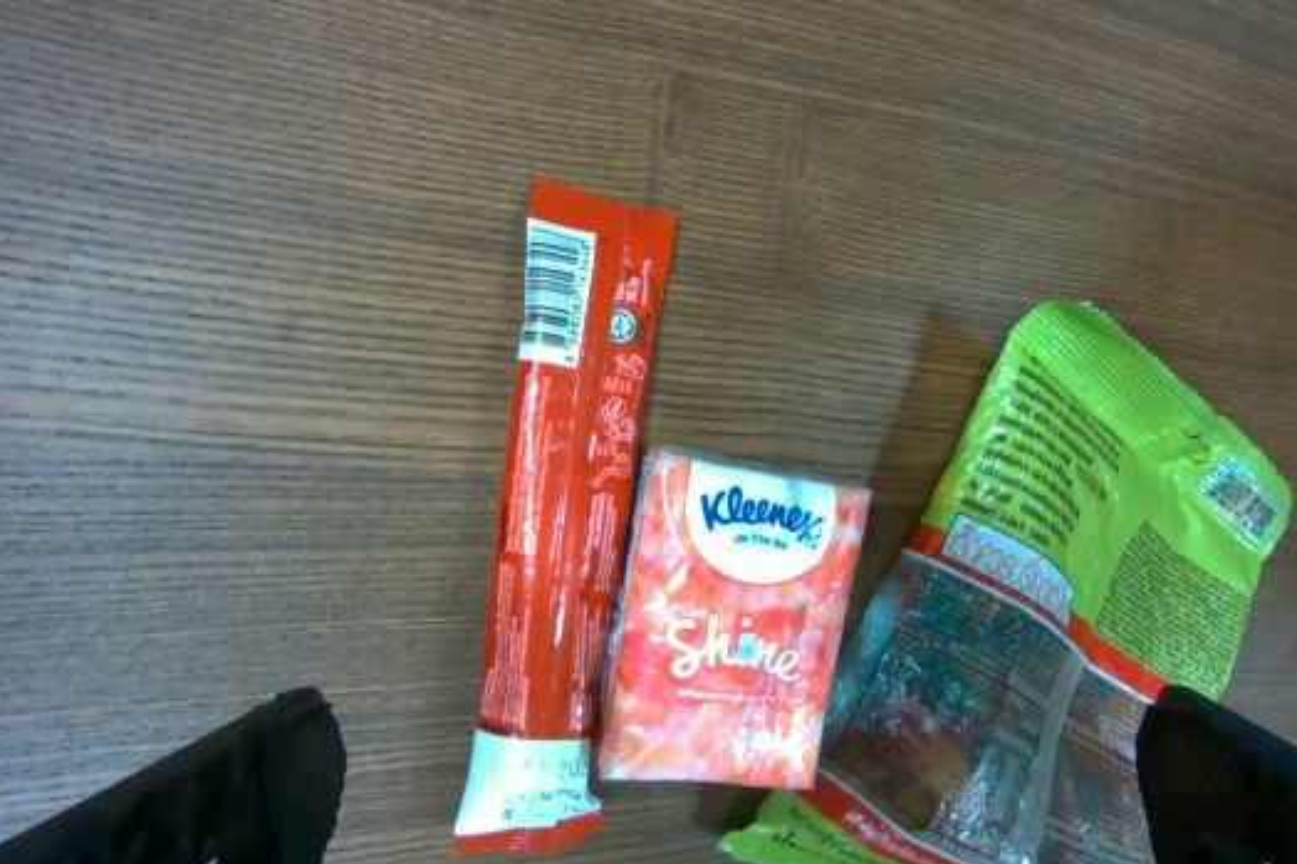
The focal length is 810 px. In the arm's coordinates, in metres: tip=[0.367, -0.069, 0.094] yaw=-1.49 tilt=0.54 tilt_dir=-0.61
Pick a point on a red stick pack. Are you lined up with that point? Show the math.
Red stick pack: pixel (602, 243)
Where the gripper would land: (592, 574)
Error right in the picture ≈ 0.004 m
Error up in the picture ≈ 0.076 m
Picture right, in the arm's axes = (cos(yaw), sin(yaw)) = (cos(-1.49), sin(-1.49)) = (0.081, -0.997)
Picture up, in the arm's axes = (-sin(yaw), cos(yaw)) = (0.997, 0.081)
Move = error right * picture right + error up * picture up = 0.004 * (0.081, -0.997) + 0.076 * (0.997, 0.081) = (0.076, 0.002) m
Goal = tip + move = (0.367, -0.069) + (0.076, 0.002) = (0.443, -0.067) m
Distance to move = sqrt(0.076^2 + 0.002^2) = 0.076 m
Lined up (within 0.02 m)? 0.076 >= 0.02, so no
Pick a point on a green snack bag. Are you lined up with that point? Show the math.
Green snack bag: pixel (1058, 605)
Where the gripper would land: (592, 574)
Error right in the picture ≈ 0.124 m
Error up in the picture ≈ -0.015 m
Picture right, in the arm's axes = (cos(yaw), sin(yaw)) = (cos(-1.49), sin(-1.49)) = (0.081, -0.997)
Picture up, in the arm's axes = (-sin(yaw), cos(yaw)) = (0.997, 0.081)
Move = error right * picture right + error up * picture up = 0.124 * (0.081, -0.997) + (-0.015) * (0.997, 0.081) = (-0.005, -0.125) m
Goal = tip + move = (0.367, -0.069) + (-0.005, -0.125) = (0.362, -0.194) m
Distance to move = sqrt((-0.005)^2 + (-0.125)^2) = 0.125 m
Lined up (within 0.02 m)? 0.125 >= 0.02, so no
